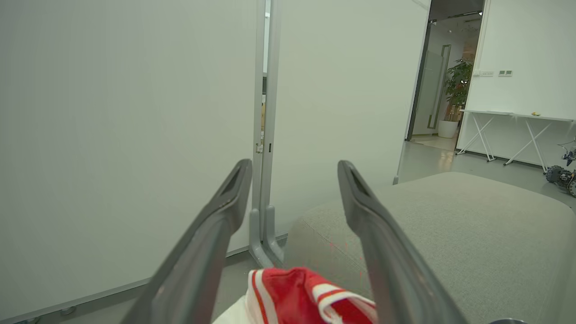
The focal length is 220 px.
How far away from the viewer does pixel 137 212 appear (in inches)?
25.00

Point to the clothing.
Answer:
(306, 292)

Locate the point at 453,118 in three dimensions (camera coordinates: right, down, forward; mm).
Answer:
(3262, -729, 4276)

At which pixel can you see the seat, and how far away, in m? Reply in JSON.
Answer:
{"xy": [450, 234], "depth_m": 0.539}

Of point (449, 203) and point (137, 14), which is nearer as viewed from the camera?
point (137, 14)

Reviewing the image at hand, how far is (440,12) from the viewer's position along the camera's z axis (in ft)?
12.15

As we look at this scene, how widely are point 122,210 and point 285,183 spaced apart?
552 millimetres

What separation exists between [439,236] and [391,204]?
17.2 centimetres

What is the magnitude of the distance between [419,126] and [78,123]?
4.84 m

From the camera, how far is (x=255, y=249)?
0.86 metres

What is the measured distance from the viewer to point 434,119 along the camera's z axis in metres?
4.43

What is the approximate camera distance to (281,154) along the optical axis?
872 mm

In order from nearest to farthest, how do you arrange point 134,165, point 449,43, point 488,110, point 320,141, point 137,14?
point 137,14, point 134,165, point 320,141, point 488,110, point 449,43

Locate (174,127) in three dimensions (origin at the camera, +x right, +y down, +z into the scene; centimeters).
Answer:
(-33.1, -8.2, 64.2)

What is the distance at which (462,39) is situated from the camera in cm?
429.0

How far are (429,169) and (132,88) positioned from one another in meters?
3.09

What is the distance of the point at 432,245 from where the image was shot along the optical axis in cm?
49.7

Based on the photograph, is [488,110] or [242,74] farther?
[488,110]

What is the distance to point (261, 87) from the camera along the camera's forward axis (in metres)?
0.77
